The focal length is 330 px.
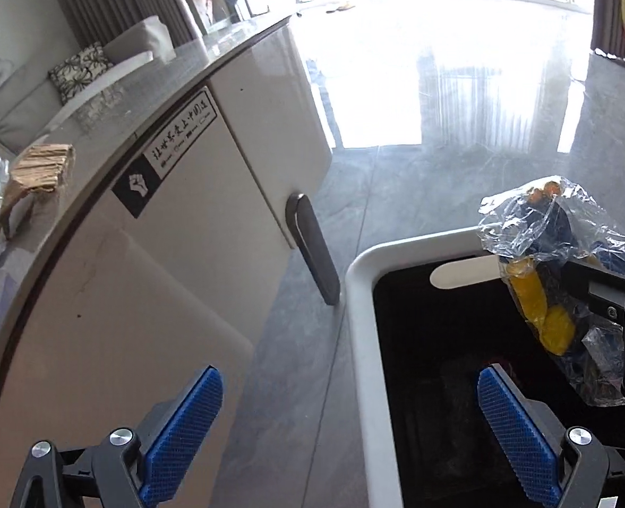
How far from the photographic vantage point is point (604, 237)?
3.90 inches

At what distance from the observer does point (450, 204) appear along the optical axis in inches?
23.34

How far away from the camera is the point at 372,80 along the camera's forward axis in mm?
1071

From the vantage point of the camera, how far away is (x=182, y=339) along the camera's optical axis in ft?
0.75

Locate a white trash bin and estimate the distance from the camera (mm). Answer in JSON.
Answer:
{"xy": [362, 330], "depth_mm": 183}

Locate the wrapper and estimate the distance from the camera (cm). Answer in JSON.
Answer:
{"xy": [542, 251], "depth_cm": 11.1}

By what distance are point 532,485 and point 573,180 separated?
29.14 inches

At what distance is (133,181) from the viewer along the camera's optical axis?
18.0 cm

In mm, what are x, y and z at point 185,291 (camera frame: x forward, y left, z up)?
(232, 96, -26)

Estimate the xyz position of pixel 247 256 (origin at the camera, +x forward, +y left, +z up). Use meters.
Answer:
(0.308, 0.062, -0.002)

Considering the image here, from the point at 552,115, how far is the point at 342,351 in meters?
0.87

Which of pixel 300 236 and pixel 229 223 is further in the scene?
pixel 300 236

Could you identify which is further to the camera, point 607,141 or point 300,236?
point 607,141

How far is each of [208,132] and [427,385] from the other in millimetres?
339

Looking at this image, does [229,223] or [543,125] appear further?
[543,125]

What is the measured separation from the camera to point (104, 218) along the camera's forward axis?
163 mm

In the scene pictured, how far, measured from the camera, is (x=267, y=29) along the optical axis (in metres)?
0.28

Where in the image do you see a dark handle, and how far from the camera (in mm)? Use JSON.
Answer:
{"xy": [310, 245], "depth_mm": 417}

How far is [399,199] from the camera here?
25.20 inches

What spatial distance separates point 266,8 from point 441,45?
2.70 metres

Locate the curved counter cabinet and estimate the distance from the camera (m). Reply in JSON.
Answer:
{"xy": [160, 272], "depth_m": 0.208}
